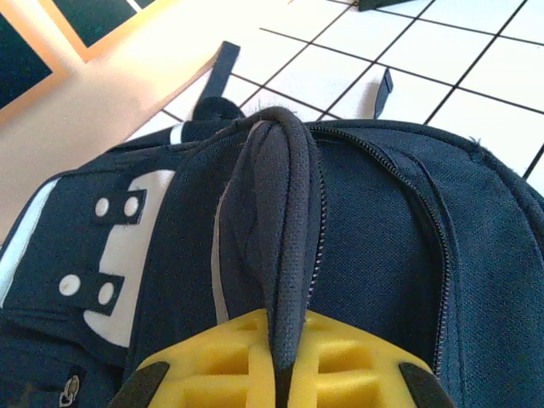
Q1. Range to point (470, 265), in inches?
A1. About 5.5 in

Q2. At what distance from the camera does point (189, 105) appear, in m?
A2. About 0.440 m

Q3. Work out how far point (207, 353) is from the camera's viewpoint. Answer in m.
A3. About 0.069 m

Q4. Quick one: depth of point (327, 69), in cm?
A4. About 42.2 cm

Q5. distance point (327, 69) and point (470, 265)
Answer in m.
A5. About 0.344 m

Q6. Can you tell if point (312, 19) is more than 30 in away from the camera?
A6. No

